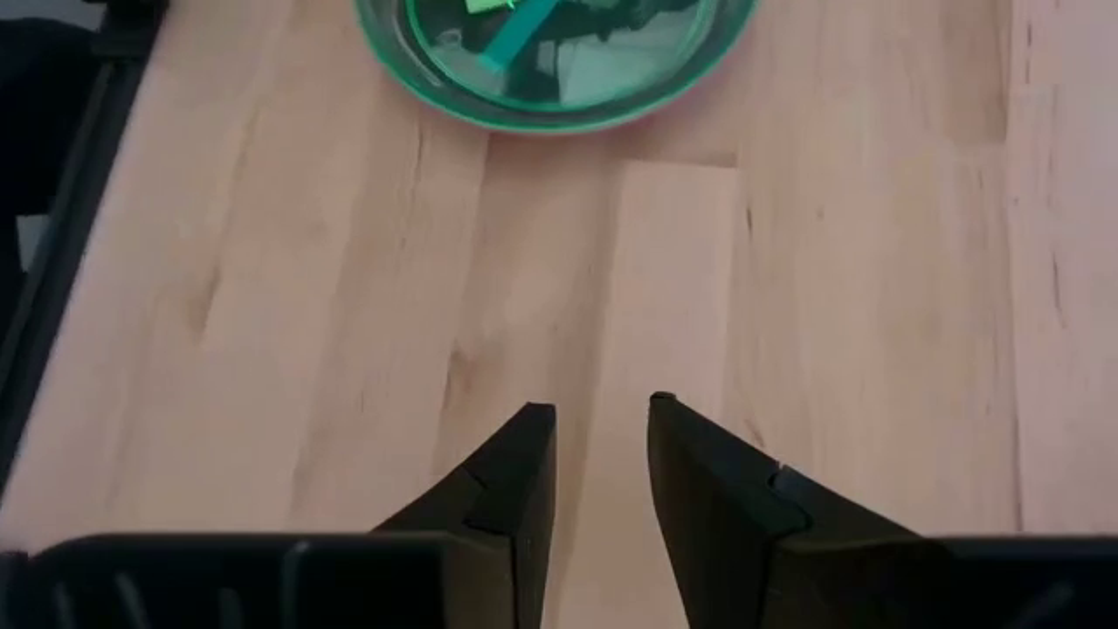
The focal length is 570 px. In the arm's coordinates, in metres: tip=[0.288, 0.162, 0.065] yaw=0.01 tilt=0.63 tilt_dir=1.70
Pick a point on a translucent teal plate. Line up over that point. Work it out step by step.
Translucent teal plate: at (530, 67)
Spot straight below the gripper: (608, 435)
Error right in the image ≈ -0.026 m
Error up in the image ≈ 0.134 m
Image right, in the arm's axes = (cos(yaw), sin(yaw)) = (cos(0.01), sin(0.01)) = (1.000, 0.010)
Image up, in the arm's axes = (-sin(yaw), cos(yaw)) = (-0.010, 1.000)
Move = error right × image right + error up × image up = -0.026 × (1.000, 0.010) + 0.134 × (-0.010, 1.000) = (-0.027, 0.134) m
New position = tip + move = (0.288, 0.162) + (-0.027, 0.134) = (0.261, 0.296) m
Distance to move = √((-0.027)² + 0.134²) = 0.137 m
Lined up before moving (within 0.02 m)? 0.137 ≥ 0.02, so no
